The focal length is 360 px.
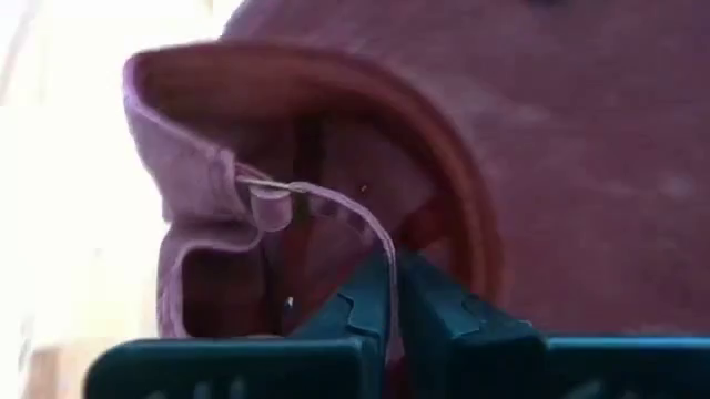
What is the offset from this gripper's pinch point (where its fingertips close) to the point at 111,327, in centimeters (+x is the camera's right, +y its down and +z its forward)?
(-13.4, 4.4, 6.6)

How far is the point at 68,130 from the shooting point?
0.653 feet

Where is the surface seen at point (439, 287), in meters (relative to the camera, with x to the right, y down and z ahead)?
(0.017, 0.019, 0.078)

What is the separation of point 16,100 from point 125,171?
0.08 metres

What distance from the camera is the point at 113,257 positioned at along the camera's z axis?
18.4cm

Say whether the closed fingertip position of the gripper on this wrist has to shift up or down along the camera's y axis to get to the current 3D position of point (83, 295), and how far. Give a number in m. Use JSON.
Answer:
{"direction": "down", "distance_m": 0.029}

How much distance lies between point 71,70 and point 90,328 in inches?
5.82

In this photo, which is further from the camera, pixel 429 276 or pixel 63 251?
pixel 63 251

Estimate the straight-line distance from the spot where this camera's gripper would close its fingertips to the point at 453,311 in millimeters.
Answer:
43

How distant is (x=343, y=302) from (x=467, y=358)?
2.5cm

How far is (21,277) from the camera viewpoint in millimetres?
179

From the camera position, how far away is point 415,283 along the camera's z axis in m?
0.08

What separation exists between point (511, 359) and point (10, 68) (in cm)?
29.1

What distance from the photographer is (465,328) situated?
0.199 feet

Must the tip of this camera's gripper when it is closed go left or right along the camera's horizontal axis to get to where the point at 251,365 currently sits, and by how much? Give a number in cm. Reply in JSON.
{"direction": "left", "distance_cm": 2.1}

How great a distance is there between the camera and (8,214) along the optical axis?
18.6 cm

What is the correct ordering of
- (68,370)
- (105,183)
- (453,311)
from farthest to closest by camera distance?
(105,183) > (68,370) > (453,311)

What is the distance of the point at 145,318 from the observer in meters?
0.18

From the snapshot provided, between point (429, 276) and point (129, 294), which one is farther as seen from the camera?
point (129, 294)

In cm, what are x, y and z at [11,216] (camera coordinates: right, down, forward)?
(-18.3, 0.8, 18.6)

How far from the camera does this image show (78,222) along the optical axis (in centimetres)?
18.7

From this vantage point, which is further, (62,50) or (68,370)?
(62,50)

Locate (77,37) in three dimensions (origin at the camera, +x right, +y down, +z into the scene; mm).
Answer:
(-172, -99, 213)

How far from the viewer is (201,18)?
0.728 ft

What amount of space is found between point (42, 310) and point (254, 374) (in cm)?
20.7

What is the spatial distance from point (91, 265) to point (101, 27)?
14.4 centimetres

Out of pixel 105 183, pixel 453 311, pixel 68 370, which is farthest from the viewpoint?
pixel 105 183
